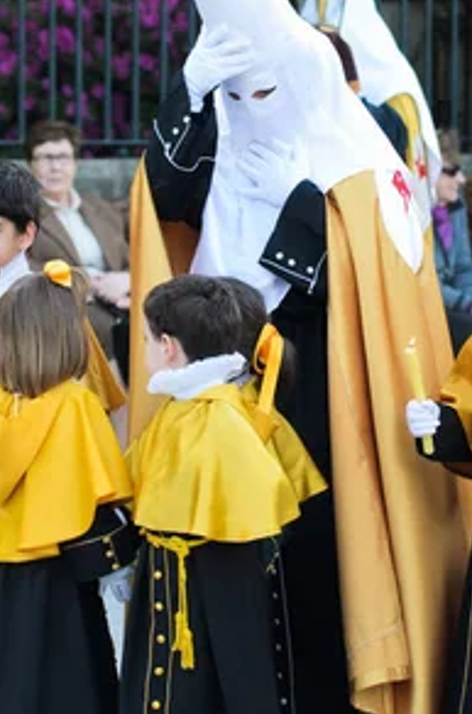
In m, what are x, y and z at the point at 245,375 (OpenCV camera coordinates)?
(0.02, 0.04, 6.20)

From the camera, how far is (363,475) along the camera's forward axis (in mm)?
6343

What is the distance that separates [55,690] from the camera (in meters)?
6.12

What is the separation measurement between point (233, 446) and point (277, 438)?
0.25 metres

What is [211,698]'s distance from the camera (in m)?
6.01

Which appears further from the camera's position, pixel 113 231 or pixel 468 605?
pixel 113 231

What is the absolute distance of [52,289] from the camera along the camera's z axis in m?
6.14

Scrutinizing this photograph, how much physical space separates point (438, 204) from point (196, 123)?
17.5 ft

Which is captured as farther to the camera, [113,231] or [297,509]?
[113,231]

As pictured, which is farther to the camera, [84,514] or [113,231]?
[113,231]

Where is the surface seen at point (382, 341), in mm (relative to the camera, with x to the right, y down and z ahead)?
(299, -32, 6389)

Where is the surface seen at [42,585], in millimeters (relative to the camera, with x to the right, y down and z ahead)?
(-377, 445, 6139)

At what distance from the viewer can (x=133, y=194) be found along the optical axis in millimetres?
6653

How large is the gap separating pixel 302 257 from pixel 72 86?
21.3 feet

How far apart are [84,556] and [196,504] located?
27 centimetres

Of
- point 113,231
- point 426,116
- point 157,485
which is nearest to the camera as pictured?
point 157,485

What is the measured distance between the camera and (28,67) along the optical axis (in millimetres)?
12811

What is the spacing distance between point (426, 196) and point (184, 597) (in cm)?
154

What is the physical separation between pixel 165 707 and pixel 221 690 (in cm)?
11

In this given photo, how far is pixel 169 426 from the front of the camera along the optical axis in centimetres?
610

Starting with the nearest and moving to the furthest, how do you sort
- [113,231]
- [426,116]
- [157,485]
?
[157,485] < [426,116] < [113,231]

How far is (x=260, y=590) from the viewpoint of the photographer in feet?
20.0

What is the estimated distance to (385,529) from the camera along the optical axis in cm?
636
